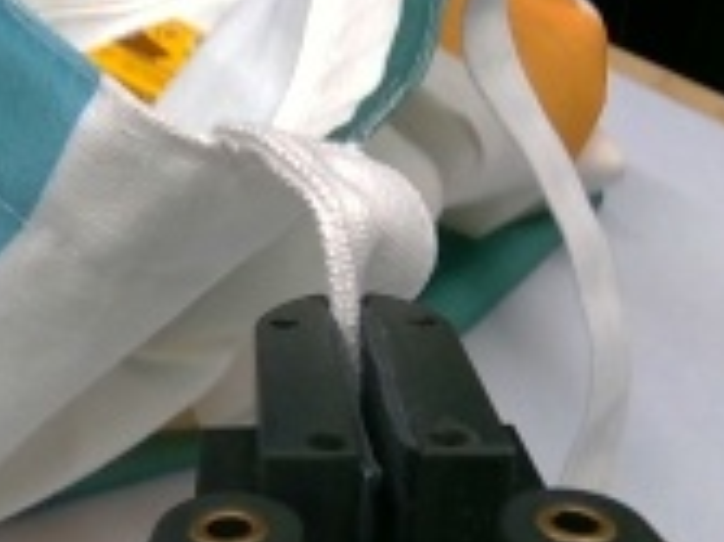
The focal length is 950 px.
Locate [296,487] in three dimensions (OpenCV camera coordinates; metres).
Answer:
(-0.006, 0.018, 0.078)

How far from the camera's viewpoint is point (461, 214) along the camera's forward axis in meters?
0.373

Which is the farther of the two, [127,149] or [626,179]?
[626,179]

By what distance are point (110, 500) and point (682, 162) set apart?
319 mm

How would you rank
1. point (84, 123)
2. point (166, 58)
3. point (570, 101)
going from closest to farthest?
point (84, 123)
point (166, 58)
point (570, 101)

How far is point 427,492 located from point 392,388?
0.014 metres

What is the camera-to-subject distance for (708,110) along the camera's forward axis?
1.778 ft

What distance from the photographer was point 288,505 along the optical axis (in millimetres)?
78

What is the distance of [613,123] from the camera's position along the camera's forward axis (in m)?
0.497

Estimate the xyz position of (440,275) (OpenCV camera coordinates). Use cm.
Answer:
(2.9, 0.2, 36.6)

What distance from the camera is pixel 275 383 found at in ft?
0.294

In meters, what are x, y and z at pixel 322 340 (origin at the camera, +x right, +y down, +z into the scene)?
(-0.004, 0.008, 0.103)

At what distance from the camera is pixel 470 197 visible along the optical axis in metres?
0.362

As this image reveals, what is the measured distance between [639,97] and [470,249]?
0.194 meters

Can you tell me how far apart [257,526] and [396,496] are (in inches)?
0.59

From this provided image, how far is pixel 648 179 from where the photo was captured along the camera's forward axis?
45.2cm

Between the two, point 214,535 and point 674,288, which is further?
point 674,288

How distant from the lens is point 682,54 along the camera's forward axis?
1.617 meters

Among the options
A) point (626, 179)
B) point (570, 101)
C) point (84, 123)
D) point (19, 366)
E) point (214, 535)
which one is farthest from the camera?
point (626, 179)

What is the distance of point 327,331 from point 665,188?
1.223 ft

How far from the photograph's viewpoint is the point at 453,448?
0.078 meters

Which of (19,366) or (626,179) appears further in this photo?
(626,179)

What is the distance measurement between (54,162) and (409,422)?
0.077 m
